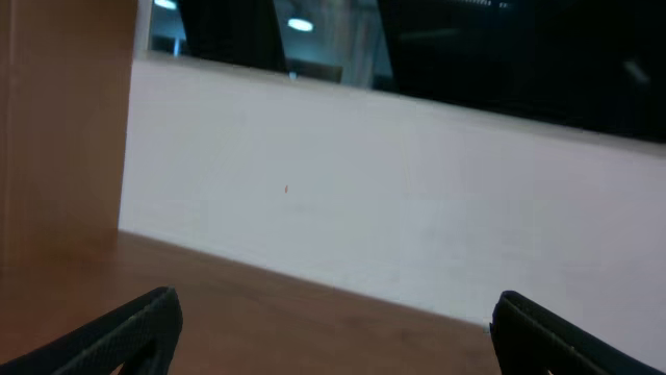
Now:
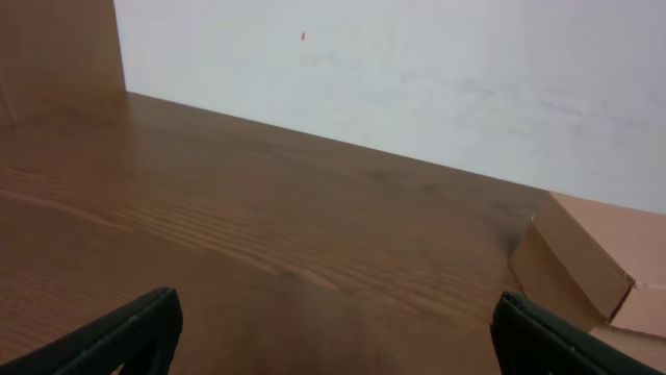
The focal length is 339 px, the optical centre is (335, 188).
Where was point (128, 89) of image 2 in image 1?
[120, 226]
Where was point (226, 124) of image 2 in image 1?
[210, 265]
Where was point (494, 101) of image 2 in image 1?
[457, 251]
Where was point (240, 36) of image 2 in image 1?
[233, 188]
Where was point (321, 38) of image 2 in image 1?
[303, 193]
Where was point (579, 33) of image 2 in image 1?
[518, 199]
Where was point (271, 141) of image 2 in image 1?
[252, 284]
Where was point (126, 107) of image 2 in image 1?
[114, 247]
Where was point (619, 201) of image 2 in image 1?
hidden
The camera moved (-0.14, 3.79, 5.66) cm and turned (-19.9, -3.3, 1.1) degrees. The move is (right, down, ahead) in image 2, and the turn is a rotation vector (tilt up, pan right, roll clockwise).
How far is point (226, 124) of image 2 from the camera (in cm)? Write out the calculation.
In image 1: (210, 265)
Lens distortion: small
Corrected for the turn = (210, 265) rotated by (19.9, 3.3, -1.1) degrees = (234, 148)
Shift in y = 148 - 124 = 24 px
Pixels from centre = 148 - 188 = -40 px
Depth = (focal length * move down - pixels from centre * move ahead) / shift = (339 * 3.79 - (-40) * 5.66) / 24 = (1284.81 - (-226.4)) / 24 = 1511.21 / 24 = 63.0 cm
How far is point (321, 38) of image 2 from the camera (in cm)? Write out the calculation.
In image 1: (303, 193)
Lens distortion: small
Corrected for the turn = (303, 193) rotated by (19.9, 3.3, -1.1) degrees = (320, 72)
Shift in y = 72 - 38 = 34 px
Pixels from centre = 72 - 188 = -116 px
Depth = (focal length * move down - pixels from centre * move ahead) / shift = (339 * 3.79 - (-116) * 5.66) / 34 = (1284.81 - (-656.56)) / 34 = 1941.37 / 34 = 57.1 cm
